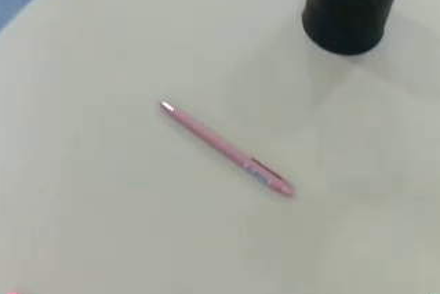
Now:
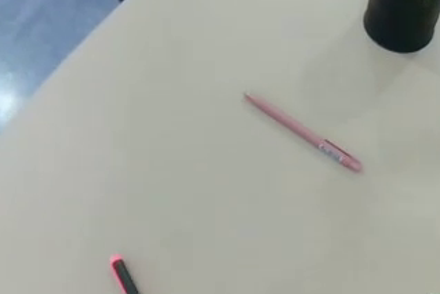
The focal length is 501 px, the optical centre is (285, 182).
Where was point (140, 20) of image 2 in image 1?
[51, 17]
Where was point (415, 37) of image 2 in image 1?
[362, 37]
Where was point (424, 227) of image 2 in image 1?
[367, 261]
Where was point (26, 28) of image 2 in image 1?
out of view
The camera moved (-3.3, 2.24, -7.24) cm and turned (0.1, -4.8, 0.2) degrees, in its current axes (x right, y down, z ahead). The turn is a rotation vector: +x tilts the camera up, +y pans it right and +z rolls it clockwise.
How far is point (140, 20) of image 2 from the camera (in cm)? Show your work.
Match in image 1: (51, 17)
Lens distortion: too large to triangulate
Depth ≈ 55.5 cm
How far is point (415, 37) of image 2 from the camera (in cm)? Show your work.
Match in image 1: (362, 37)
Lens distortion: too large to triangulate
Depth ≈ 50.8 cm
